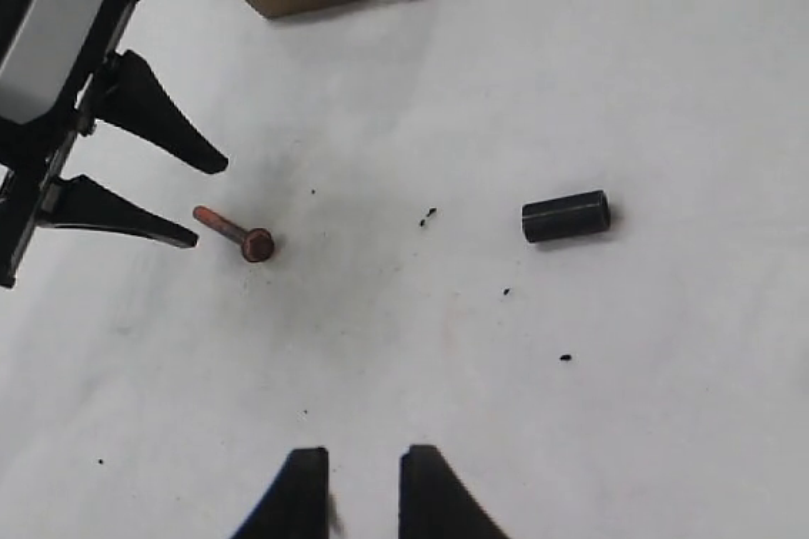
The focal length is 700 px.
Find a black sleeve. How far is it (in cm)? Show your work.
Location: (565, 214)
Opposite edges: (523, 226), (610, 209)
Size in the image = √((610 - 523)² + (226 - 209)²) = 89 px
True size ≈ 3.7 cm
Depth = focal length · true size / size in the image = 700 · 3.7 / 89 = 29.1 cm
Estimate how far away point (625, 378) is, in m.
0.29
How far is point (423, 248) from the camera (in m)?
0.36
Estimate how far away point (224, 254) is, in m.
0.43
